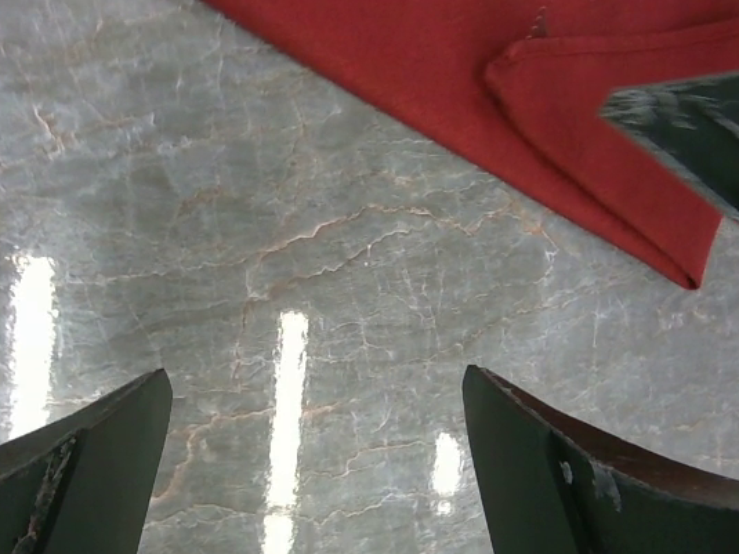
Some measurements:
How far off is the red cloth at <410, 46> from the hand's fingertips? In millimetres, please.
That's about 219 mm.
